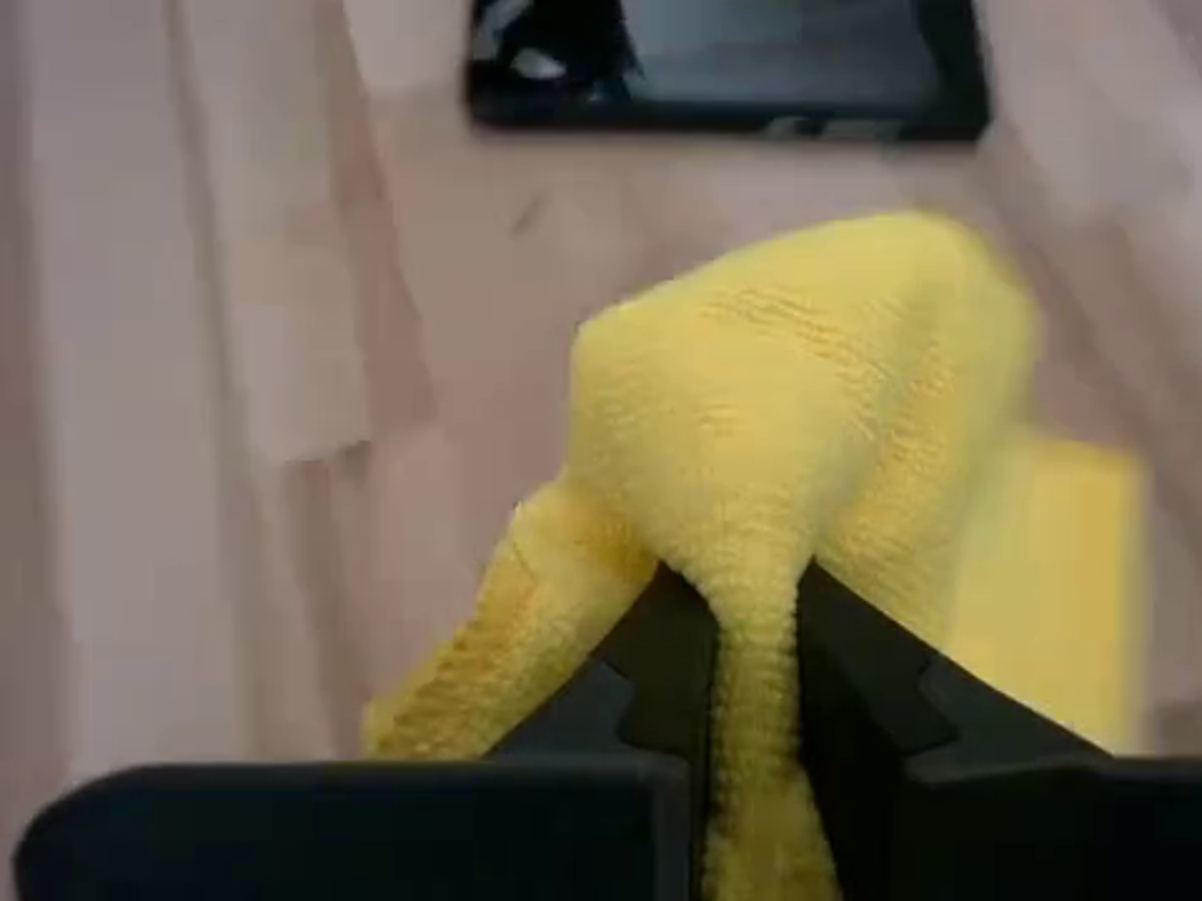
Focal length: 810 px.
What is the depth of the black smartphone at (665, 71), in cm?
23.5
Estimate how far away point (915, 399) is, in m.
0.106
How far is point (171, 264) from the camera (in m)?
0.210
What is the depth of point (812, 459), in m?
0.088
